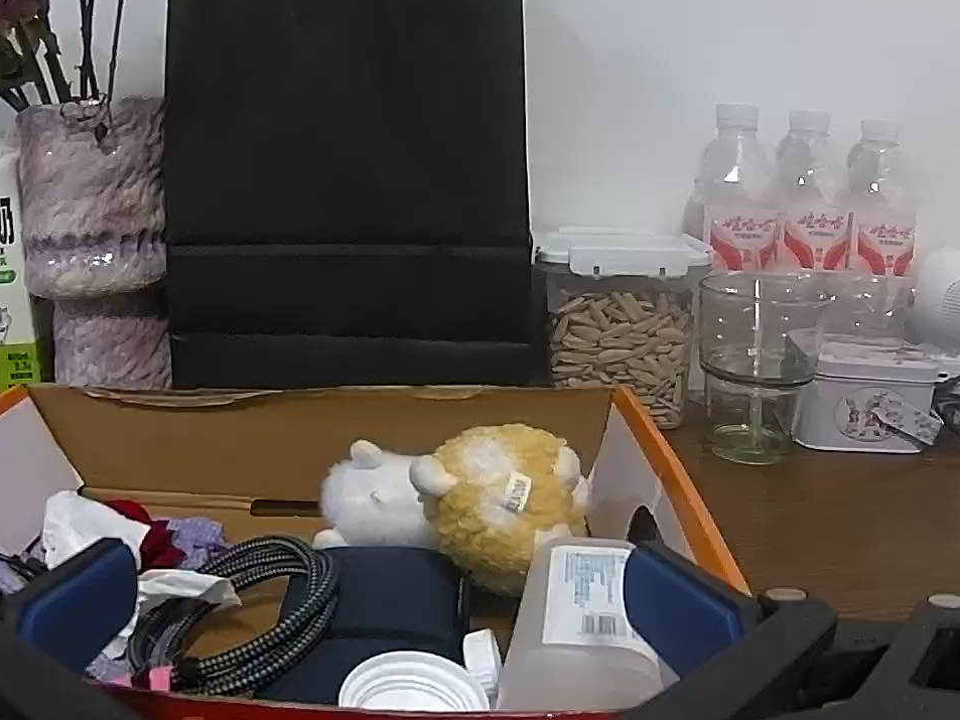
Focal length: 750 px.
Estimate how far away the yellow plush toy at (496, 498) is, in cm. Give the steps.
Real span ≈ 5.9 cm
Edges: (441, 550), (560, 439)
Span in the image = sqrt((560 - 441)^2 + (550 - 439)^2) = 163 px
Distance from the camera = focal length * real span / span in the image = 750 * 5.9 / 163 = 27.1 cm
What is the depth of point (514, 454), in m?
0.259
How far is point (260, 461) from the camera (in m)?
0.401
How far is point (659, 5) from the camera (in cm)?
51.0
